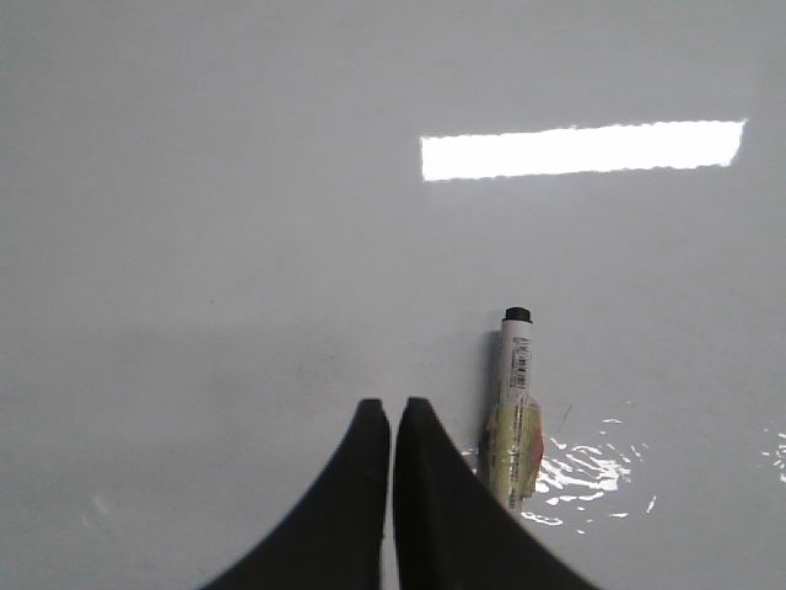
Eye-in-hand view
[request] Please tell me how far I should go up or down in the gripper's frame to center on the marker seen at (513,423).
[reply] down 101 mm
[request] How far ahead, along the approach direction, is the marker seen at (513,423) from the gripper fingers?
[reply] about 152 mm
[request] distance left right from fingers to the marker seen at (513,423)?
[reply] right 61 mm
